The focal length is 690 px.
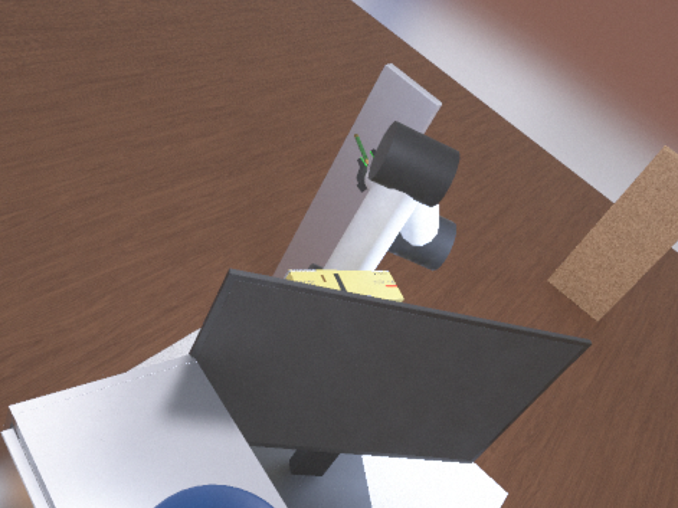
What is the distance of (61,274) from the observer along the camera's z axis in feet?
7.643

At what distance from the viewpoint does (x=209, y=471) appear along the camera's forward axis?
2.412 ft

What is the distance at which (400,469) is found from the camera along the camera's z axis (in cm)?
120.6

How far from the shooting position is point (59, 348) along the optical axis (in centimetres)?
212.5

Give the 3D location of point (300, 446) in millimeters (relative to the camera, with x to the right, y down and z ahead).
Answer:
(-57, 285, 1024)

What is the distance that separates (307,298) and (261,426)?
0.264 meters

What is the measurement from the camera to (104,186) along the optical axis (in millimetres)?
2721

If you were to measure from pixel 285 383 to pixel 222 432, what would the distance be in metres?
0.147

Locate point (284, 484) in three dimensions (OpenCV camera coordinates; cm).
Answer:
(-8.5, 35.8, 107.8)

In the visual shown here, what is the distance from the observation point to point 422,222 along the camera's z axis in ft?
3.798

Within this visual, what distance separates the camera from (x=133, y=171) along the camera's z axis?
2.854 metres

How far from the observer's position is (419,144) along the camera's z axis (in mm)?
1024

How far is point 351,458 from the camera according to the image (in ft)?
3.828

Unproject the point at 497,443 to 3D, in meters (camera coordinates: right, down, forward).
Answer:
(0.608, 0.730, 2.617)

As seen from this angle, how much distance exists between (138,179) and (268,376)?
2125 millimetres

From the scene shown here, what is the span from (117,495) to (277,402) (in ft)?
0.950

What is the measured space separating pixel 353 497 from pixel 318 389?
28.5 centimetres
